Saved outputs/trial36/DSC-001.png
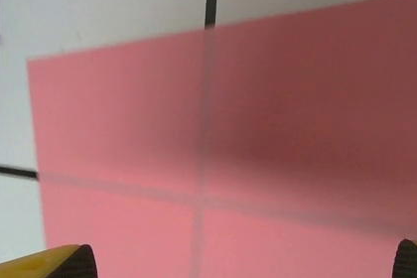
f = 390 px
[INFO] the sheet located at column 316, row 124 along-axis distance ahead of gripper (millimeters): 45
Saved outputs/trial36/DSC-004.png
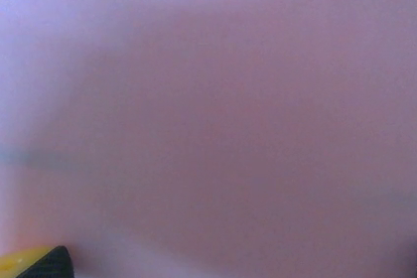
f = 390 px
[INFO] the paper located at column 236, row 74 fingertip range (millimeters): 45
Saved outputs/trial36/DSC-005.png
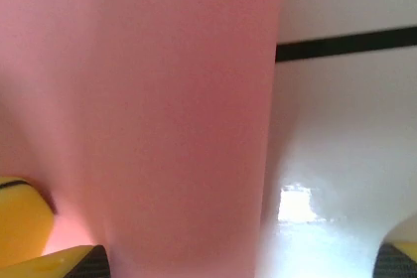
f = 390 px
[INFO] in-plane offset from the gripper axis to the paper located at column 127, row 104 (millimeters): left 28, up 33
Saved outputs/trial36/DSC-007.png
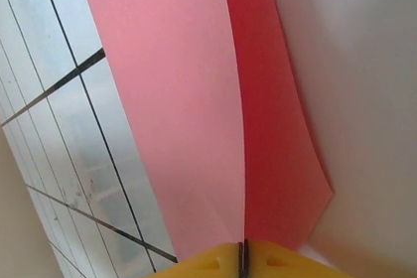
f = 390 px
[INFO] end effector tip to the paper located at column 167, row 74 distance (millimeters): 59
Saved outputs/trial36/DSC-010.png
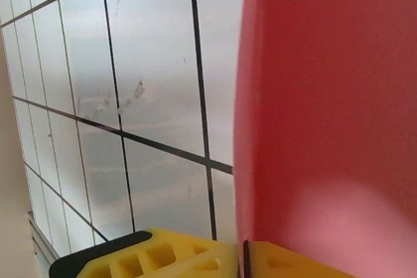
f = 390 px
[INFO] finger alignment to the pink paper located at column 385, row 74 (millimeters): right 37, up 37
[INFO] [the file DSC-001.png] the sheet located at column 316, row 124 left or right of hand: right
